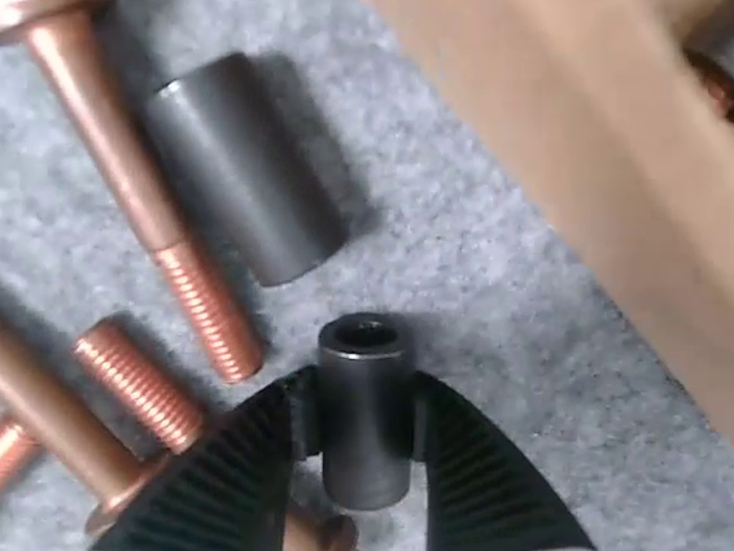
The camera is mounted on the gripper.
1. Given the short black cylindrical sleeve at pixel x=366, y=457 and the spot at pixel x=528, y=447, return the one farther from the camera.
spot at pixel x=528, y=447
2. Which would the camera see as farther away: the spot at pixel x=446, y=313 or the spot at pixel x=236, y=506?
spot at pixel x=446, y=313
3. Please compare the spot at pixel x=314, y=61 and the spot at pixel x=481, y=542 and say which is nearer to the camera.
spot at pixel x=481, y=542
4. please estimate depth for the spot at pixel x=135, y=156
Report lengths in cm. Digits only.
9.5
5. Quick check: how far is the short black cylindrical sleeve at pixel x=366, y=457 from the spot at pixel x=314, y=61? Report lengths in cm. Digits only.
7.2
